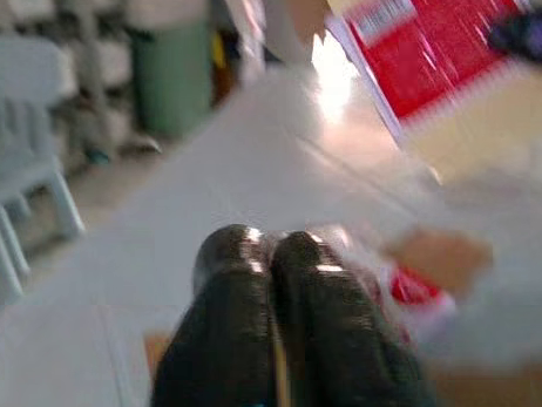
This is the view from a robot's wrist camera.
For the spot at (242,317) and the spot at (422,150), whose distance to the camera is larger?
Farther: the spot at (422,150)
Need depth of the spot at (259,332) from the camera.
Somewhere near 6.3 centimetres.
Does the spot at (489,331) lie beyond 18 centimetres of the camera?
Yes
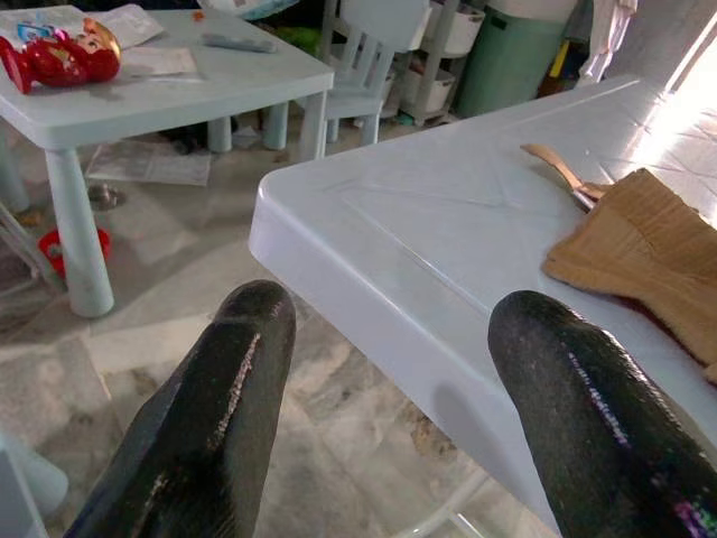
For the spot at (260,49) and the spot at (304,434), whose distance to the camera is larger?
Farther: the spot at (260,49)
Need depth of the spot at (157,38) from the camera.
Somewhere near 104.8 centimetres.
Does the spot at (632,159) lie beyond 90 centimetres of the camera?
No
